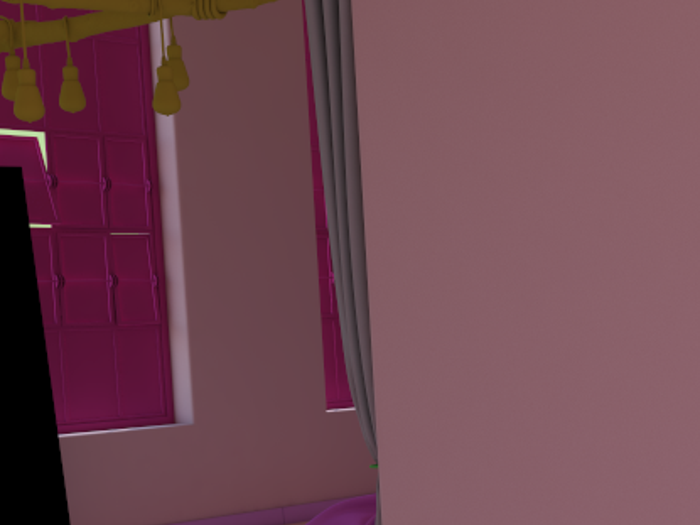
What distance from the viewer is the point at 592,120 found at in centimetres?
366

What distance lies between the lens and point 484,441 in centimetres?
392

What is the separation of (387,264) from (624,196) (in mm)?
842

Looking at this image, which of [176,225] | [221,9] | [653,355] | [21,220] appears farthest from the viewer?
[176,225]

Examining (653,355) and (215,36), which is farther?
(215,36)

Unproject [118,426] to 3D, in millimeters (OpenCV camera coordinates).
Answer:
(-1400, 999, 9200)

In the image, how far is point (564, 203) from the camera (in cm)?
373

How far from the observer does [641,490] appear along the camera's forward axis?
3.54 meters

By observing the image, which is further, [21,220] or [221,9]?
[21,220]

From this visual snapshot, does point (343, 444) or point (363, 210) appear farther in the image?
point (343, 444)

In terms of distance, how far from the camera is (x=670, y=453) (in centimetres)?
348

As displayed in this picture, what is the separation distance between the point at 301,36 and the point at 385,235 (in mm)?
6169

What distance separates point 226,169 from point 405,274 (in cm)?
565

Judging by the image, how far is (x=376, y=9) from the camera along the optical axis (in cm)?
422

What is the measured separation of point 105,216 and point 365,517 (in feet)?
11.2

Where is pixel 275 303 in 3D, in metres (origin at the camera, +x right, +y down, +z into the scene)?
(-0.48, 0.27, 9.85)

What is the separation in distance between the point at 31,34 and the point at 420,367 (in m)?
2.81

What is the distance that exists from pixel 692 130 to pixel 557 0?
0.53m

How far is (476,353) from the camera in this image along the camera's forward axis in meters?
3.95

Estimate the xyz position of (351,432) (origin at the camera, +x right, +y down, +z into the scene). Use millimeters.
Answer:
(10, 1161, 10200)

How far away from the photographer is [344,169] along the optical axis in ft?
14.5

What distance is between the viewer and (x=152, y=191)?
9531 mm

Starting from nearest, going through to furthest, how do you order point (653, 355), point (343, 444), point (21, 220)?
point (653, 355) < point (21, 220) < point (343, 444)
